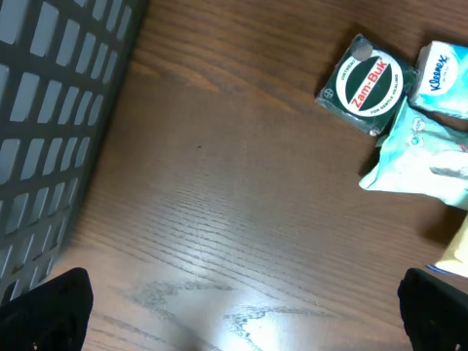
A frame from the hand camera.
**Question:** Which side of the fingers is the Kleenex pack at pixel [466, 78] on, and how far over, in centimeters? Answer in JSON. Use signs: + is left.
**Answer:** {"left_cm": -18.4}

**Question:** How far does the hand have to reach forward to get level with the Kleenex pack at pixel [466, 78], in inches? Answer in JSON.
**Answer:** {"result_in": 7.7}

